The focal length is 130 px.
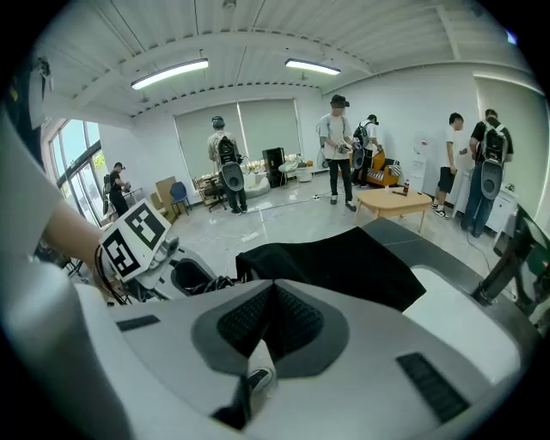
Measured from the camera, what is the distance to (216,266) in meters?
1.37

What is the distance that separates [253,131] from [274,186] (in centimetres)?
176.4

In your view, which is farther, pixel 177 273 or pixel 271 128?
pixel 271 128

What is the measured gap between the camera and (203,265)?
219 millimetres

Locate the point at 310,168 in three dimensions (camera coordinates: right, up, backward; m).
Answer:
(1.046, 1.385, -3.569)

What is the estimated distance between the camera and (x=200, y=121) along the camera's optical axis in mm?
2745

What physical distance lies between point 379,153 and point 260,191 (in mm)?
2993

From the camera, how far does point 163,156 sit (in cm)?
267.7

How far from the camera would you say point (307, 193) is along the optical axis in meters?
2.83

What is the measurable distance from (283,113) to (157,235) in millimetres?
4554

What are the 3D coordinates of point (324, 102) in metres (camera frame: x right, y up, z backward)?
(1.663, 3.811, -3.340)

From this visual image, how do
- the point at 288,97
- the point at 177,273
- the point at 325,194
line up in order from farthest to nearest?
the point at 288,97
the point at 325,194
the point at 177,273

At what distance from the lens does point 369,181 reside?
2.65 meters

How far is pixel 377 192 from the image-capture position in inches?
50.56

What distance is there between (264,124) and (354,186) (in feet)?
10.05

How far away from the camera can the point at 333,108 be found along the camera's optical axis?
56.39 inches

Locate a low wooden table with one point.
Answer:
(400,199)

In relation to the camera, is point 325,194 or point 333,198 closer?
point 333,198
